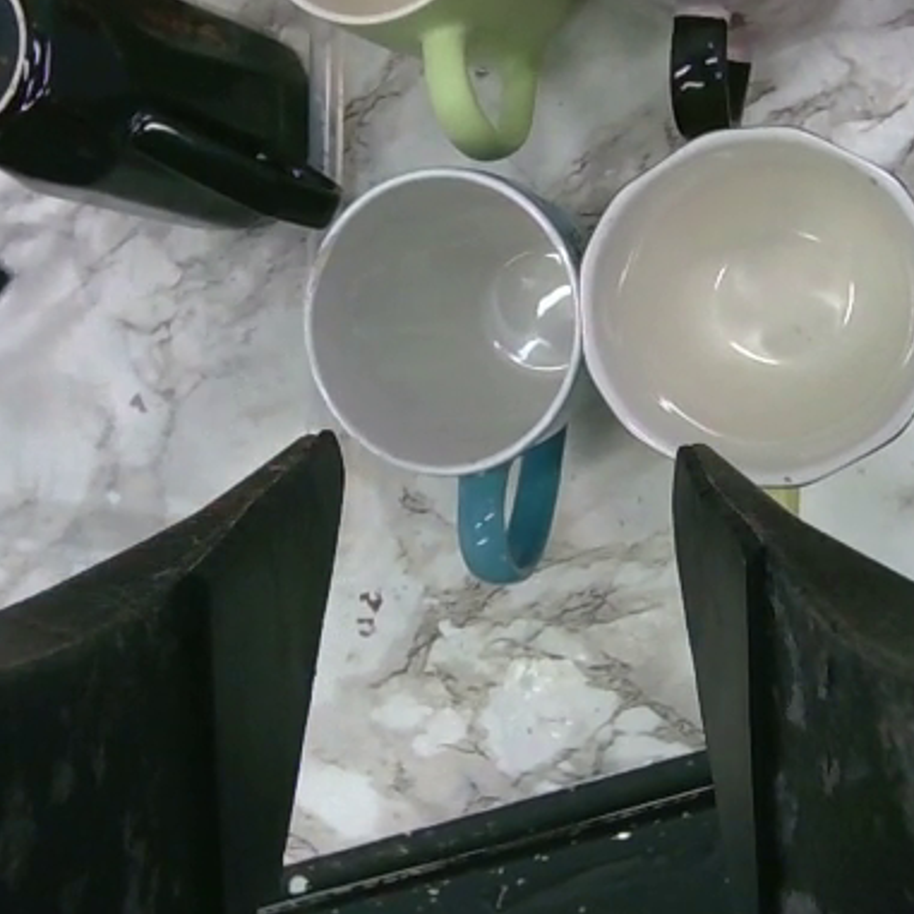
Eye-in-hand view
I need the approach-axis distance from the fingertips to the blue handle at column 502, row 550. 4.7 centimeters.
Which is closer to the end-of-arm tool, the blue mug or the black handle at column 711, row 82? The black handle.
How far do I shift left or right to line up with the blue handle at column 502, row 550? Left 0.5 centimeters.
